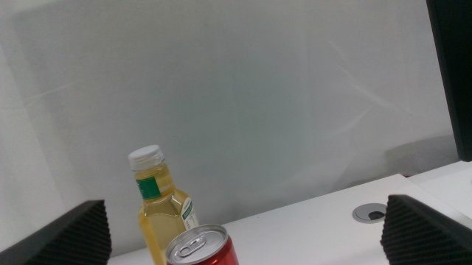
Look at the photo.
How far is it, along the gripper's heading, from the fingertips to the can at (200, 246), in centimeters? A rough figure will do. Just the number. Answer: 12
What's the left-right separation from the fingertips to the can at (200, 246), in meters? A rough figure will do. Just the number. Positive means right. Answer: -0.03
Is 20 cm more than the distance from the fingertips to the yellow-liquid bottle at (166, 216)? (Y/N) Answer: N
